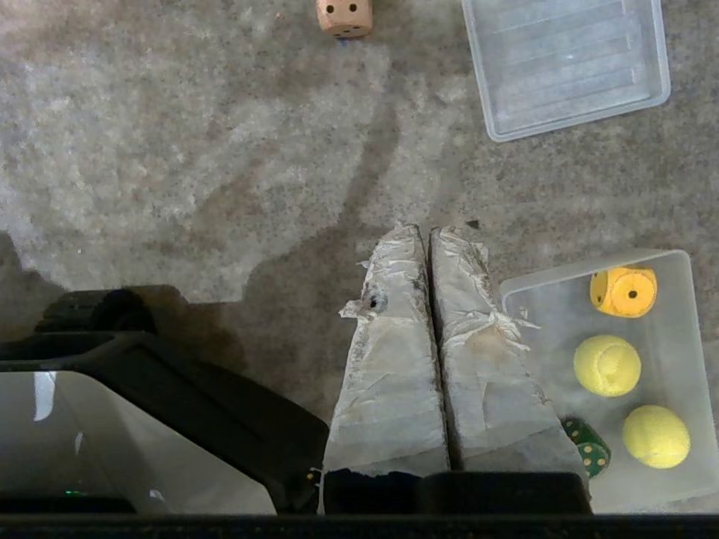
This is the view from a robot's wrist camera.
<question>Does the tennis ball at pixel (606, 354) fit in 5 cm of space side to side? (yes/no)</question>
<answer>No</answer>
<question>please estimate depth for the tennis ball at pixel (606, 354)
Roughly is fine. Use a full sentence.</question>
<answer>Seen from the camera, the tennis ball at pixel (606, 354) lies at a depth of 49 cm.</answer>
<question>Depth of the yellow die from the viewer? Roughly is fine. Tell me briefly.</question>
<answer>The yellow die is at a depth of 48 cm.</answer>
